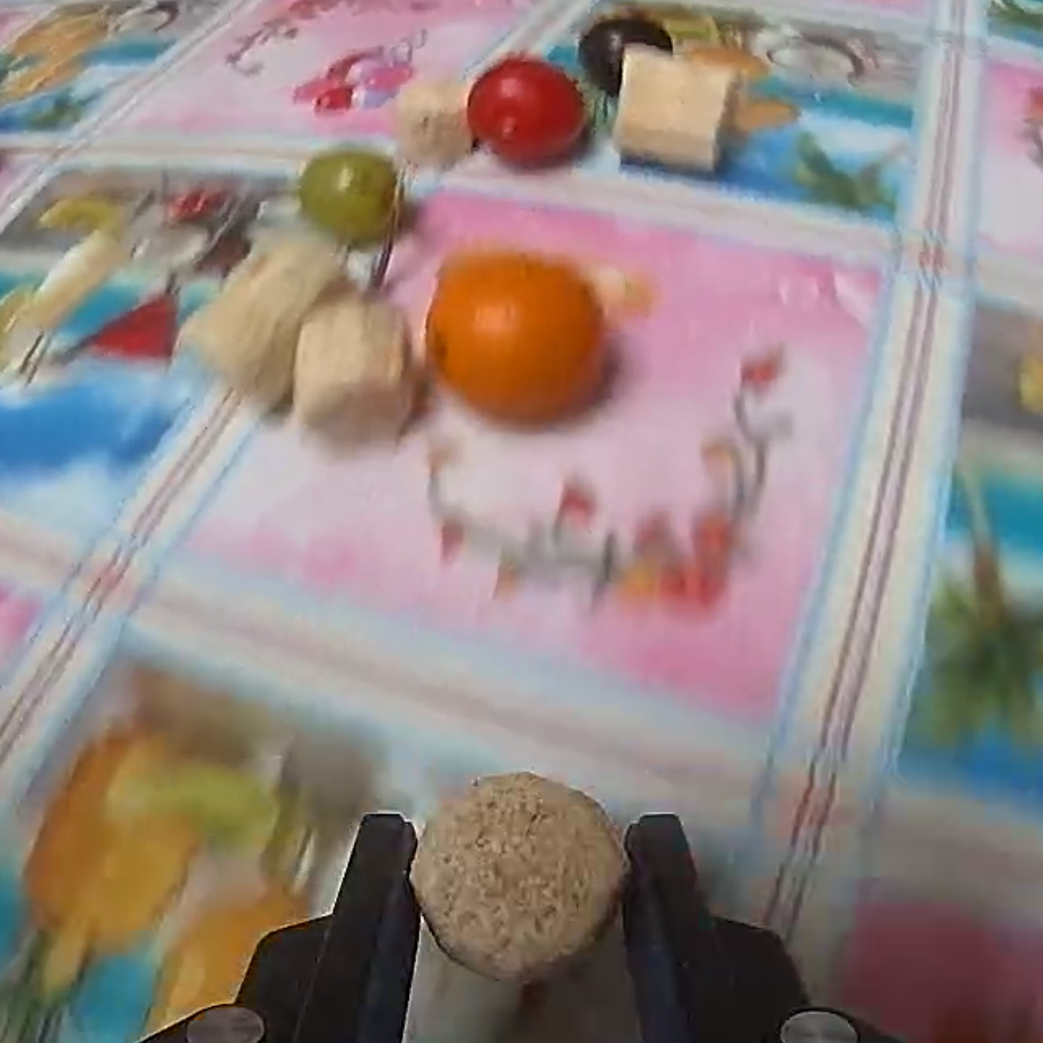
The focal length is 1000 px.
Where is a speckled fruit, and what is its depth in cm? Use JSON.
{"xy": [519, 874], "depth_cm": 10.3}
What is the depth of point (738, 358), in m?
0.212
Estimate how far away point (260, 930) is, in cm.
15.2
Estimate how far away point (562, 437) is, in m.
0.204
